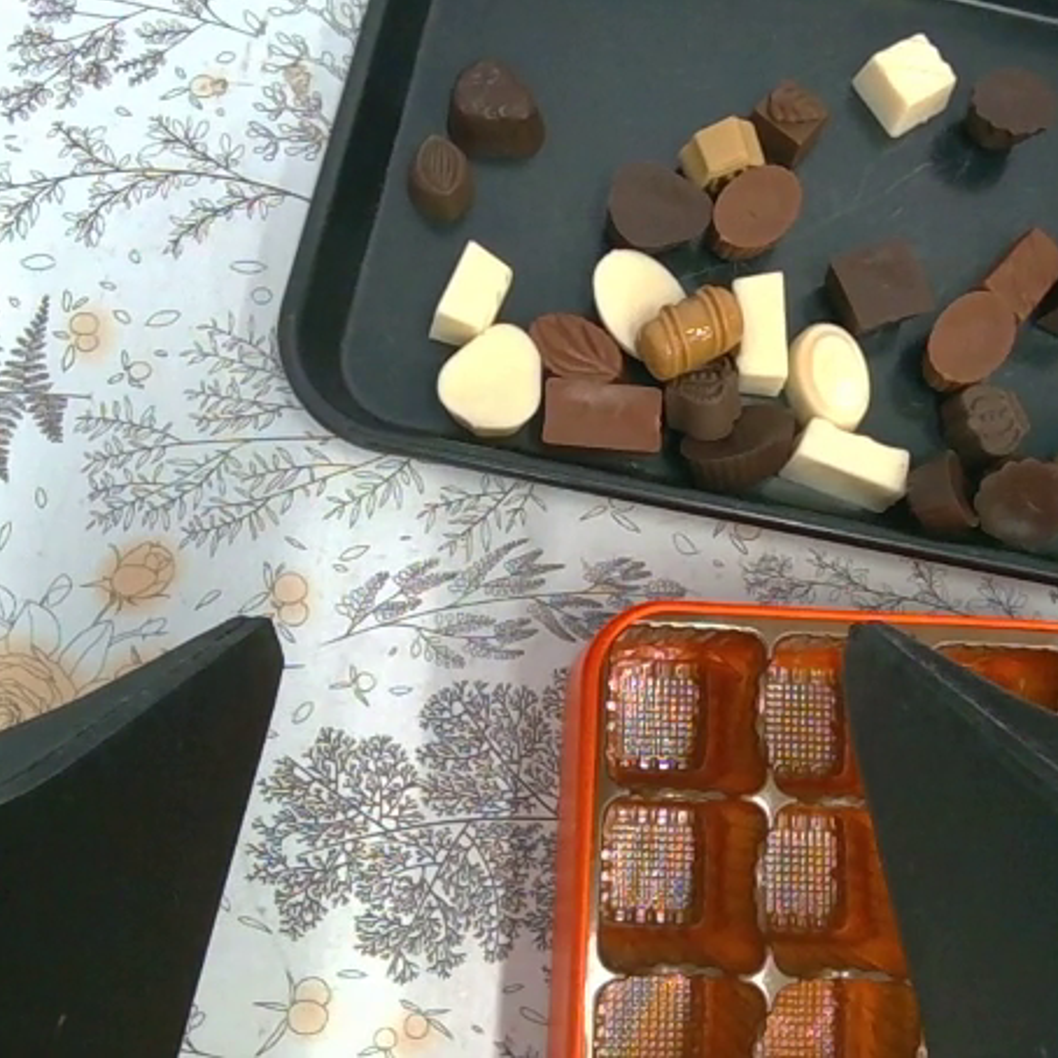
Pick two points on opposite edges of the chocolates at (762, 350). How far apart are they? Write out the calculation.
Physical span ≈ 3.8 cm
Opposite edges: (758, 277), (765, 395)
Apparent span = sqrt((765 - 758)^2 + (395 - 277)^2) = 118 px
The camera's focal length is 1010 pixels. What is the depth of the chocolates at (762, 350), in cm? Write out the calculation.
Depth = focal length * physical span / apparent span = 1010 * 3.8 / 118 = 32.5 cm
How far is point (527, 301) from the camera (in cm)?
33.2
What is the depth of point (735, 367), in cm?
31.6
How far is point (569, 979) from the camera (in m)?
0.24
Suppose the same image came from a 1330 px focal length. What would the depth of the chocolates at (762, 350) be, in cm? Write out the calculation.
Depth = focal length * physical span / apparent span = 1330 * 3.8 / 118 = 42.8 cm
